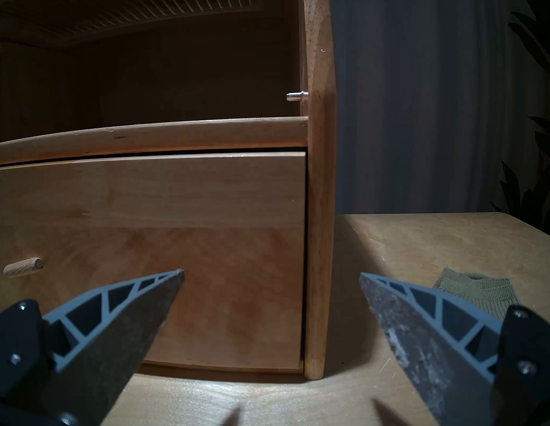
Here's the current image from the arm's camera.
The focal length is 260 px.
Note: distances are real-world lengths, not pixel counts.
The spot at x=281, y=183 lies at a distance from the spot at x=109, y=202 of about 9.0 cm.
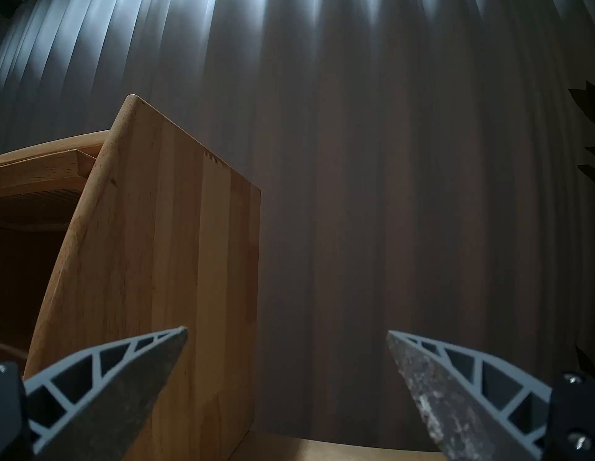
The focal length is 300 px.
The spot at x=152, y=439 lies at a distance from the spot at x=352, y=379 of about 78.4 cm.
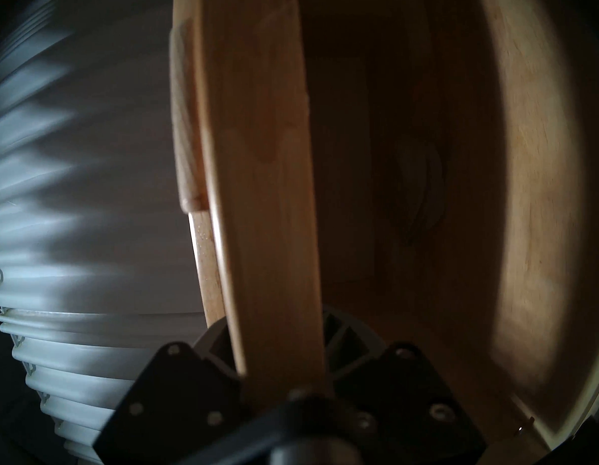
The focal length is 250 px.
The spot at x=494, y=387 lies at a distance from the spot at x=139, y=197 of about 111.2 cm.
